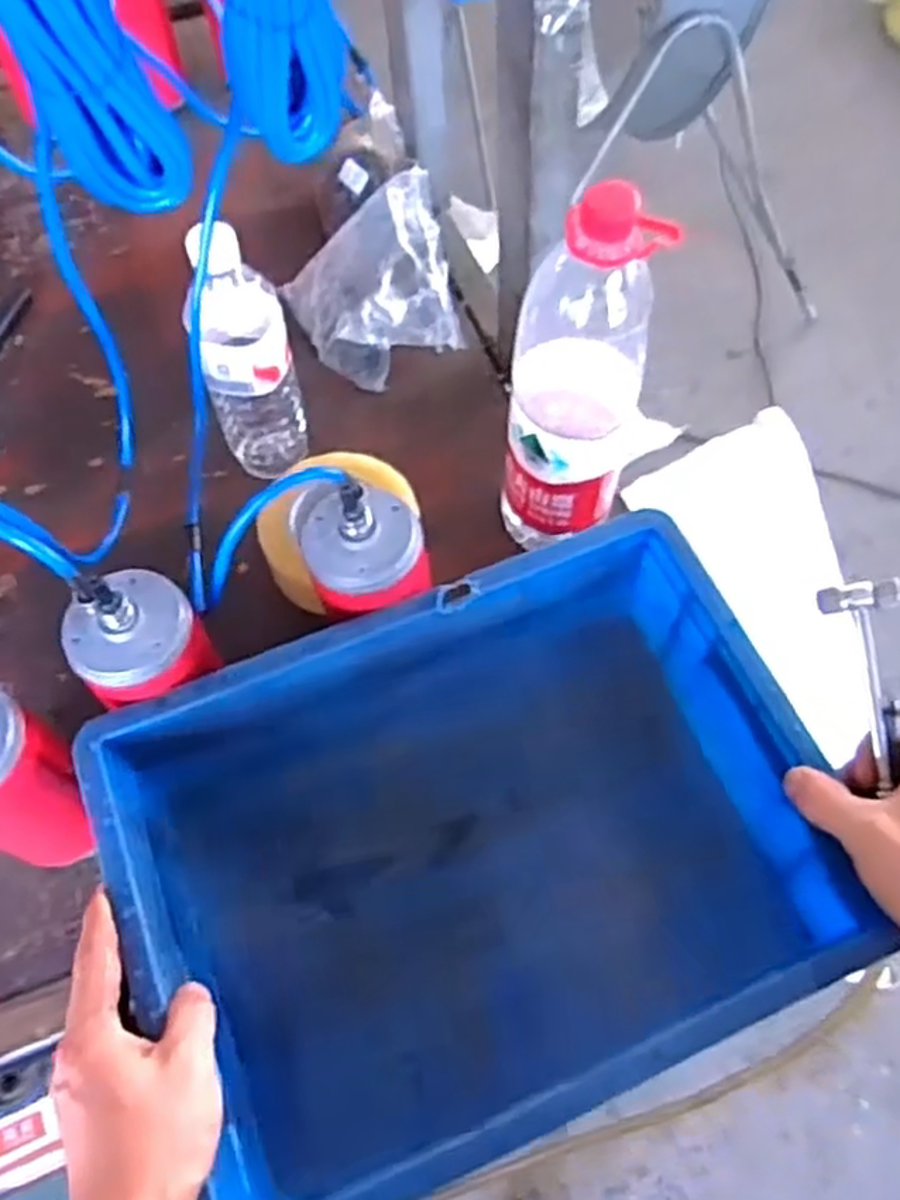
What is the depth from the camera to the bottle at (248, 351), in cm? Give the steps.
Opposite edges: (217, 221), (272, 479)
Real size parallel to the image plane ≈ 20.4 cm
Apparent size = √((272 - 217)² + (479 - 221)²) = 264 px
Focal length ≈ 920 px
Depth = focal length · real size / apparent size = 920 · 20.4 / 264 = 71.1 cm
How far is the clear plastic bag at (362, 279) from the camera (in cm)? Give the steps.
Opposite edges: (288, 309), (440, 228)
Real size parallel to the image plane ≈ 15.8 cm
Apparent size = √((440 - 288)² + (309 - 228)²) = 172 px
Depth = focal length · real size / apparent size = 920 · 15.8 / 172 = 84.5 cm
